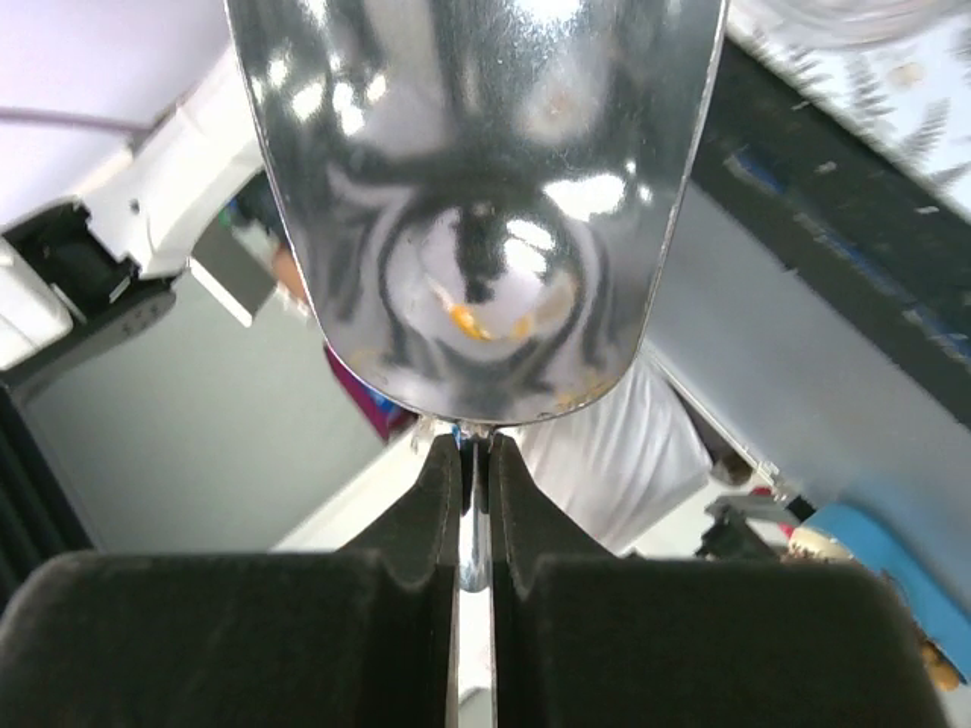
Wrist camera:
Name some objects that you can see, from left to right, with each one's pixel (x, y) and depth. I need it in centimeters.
1. white plastic bag: [618, 464]; 102.2 cm
2. white patterned cloth: [908, 99]; 23.5 cm

